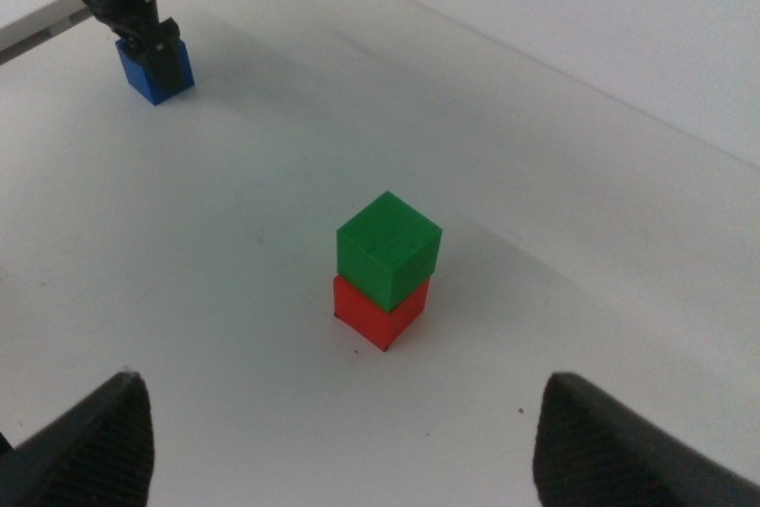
(1) If the gripper were to line up with the green cube at [389, 238], would it shift left or right? Tell me briefly.
Solution: Going by the photo, right.
(2) How far should you strafe to line up with the red cube at [380, 324]? Tell me briefly.
Solution: 1.7 in to the right or so.
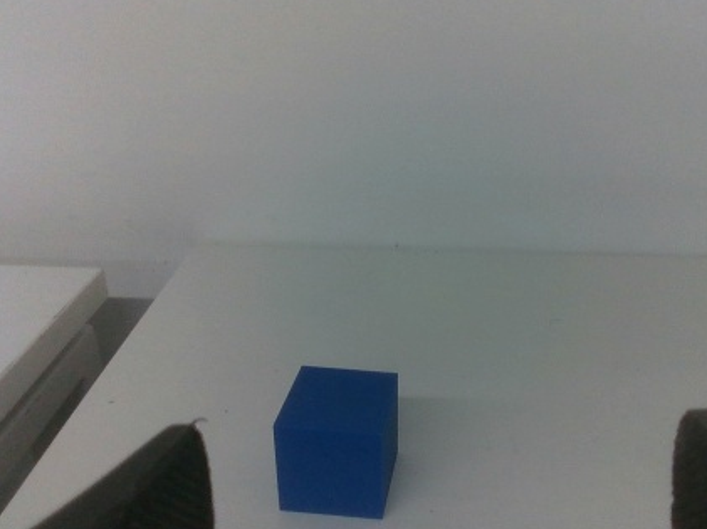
(3) If the gripper were to line up with the blue cube, would it shift left or right? Tell me briefly.
Solution: Going by the photo, left.
